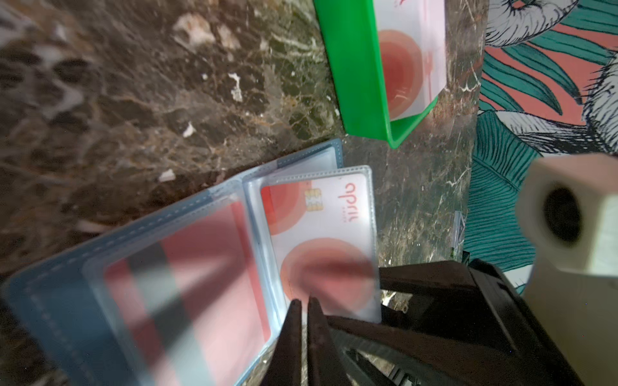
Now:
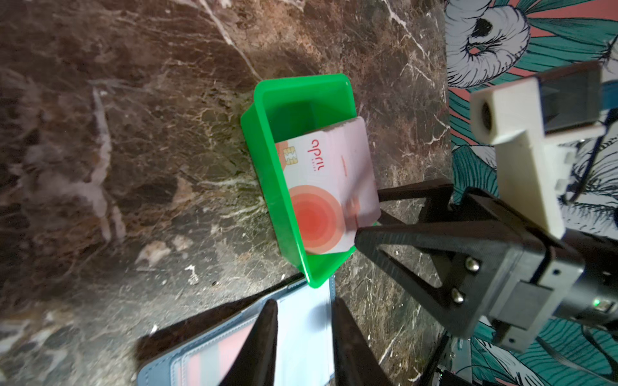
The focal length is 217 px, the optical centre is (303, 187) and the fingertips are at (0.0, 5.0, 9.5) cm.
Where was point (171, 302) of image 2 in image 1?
[210, 108]
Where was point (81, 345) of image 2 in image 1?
[101, 99]
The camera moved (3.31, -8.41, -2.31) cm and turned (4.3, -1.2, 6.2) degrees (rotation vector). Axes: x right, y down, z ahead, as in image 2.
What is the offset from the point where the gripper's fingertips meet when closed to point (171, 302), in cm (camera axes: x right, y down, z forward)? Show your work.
Same point in image 1: (210, 108)
Lens distortion: small
Without the rotation = (210, 108) rotated by (-4.3, 1.2, -6.2) degrees = (210, 136)
Parallax in y = 136 − 302 = -166 px
Pixels from centre = 136 − 187 = -51 px
Depth = (focal length × move down − pixels from centre × move ahead) / parallax = (217 × (-8.41) − (-51) × (-2.31)) / (-166) = (-1824.97 − 117.81) / (-166) = -1942.78 / (-166) = 11.7 cm
Right of the camera ≈ -7.1 cm
Down from the camera ≈ 5.8 cm
From the fingertips = (right, down, depth) − fingertips = (-7.1, 5.8, 11.7) − (0.0, 5.0, 9.5) = (-7.1, 0.8, 2.2) cm
Between the fingers? no
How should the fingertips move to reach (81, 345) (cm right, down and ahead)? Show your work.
Same point in image 1: (101, 99)
Lens distortion: small
Without the rotation = (101, 99) rotated by (-4.3, 1.2, -6.2) degrees = (107, 140)
Parallax in y = 140 − 345 = -205 px
Pixels from centre = 140 − 187 = -47 px
Depth = (focal length × move down − pixels from centre × move ahead) / parallax = (217 × (-8.41) − (-47) × (-2.31)) / (-205) = (-1824.97 − 108.57) / (-205) = -1933.54 / (-205) = 9.4 cm
Right of the camera ≈ -9.6 cm
Down from the camera ≈ 6.5 cm
From the fingertips = (right, down, depth) − fingertips = (-9.6, 6.5, 9.4) − (0.0, 5.0, 9.5) = (-9.6, 1.5, -0.1) cm
Between the fingers? no
